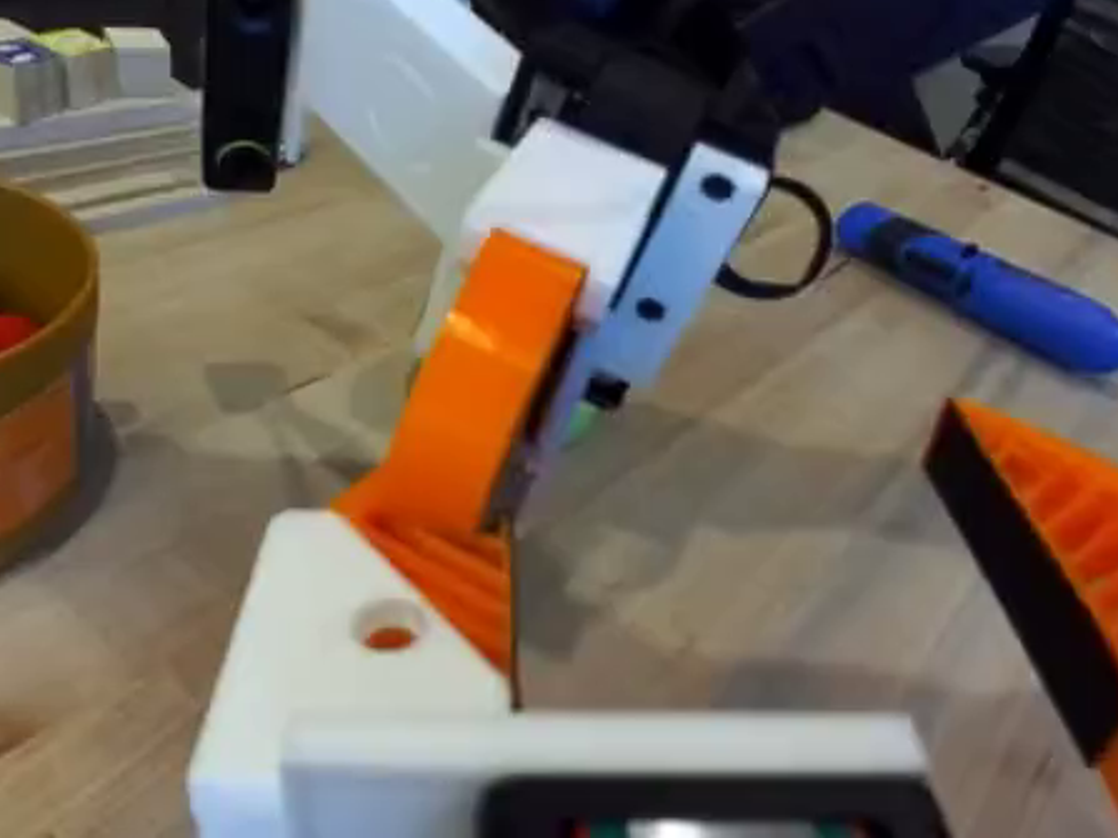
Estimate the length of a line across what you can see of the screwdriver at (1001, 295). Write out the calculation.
Actual span ≈ 4.1 cm
Endpoints: (986, 327), (1015, 269)
Span in the image = sqrt((1015 - 986)^2 + (327 - 269)^2) = 65 px
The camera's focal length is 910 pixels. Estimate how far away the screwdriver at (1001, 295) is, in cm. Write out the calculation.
Depth = focal length * actual span / span in the image = 910 * 4.1 / 65 = 57.4 cm
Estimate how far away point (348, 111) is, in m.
0.27
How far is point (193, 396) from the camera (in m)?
0.41
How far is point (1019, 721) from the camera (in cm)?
36.2
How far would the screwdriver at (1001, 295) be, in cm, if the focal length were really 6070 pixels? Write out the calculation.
Depth = focal length * actual span / span in the image = 6070 * 4.1 / 65 = 382.9 cm
